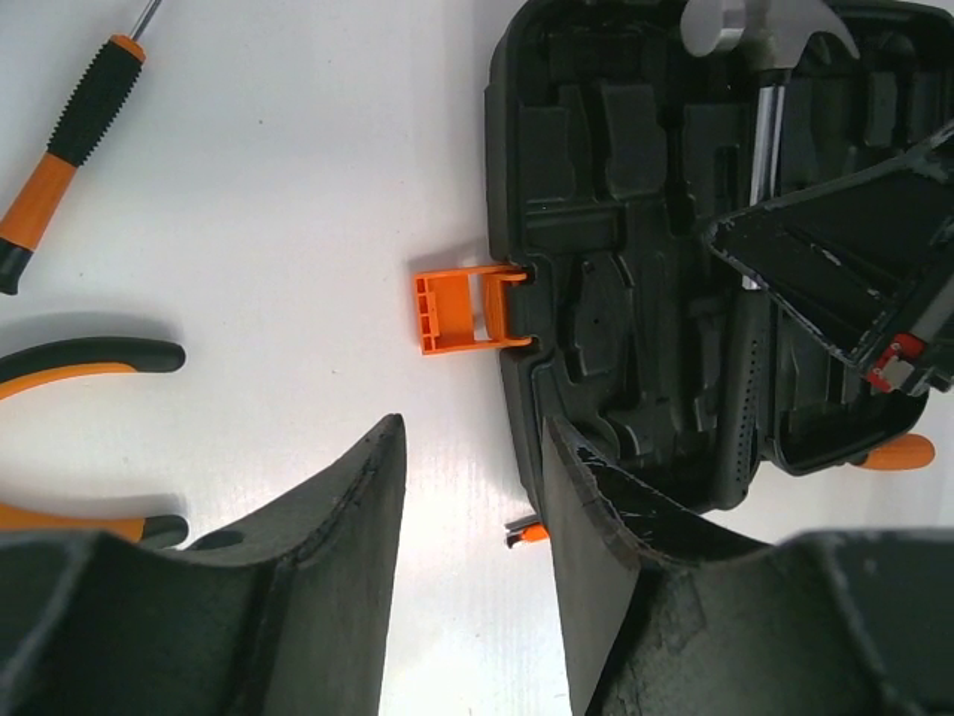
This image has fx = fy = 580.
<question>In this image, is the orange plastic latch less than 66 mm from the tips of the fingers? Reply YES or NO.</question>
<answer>NO</answer>
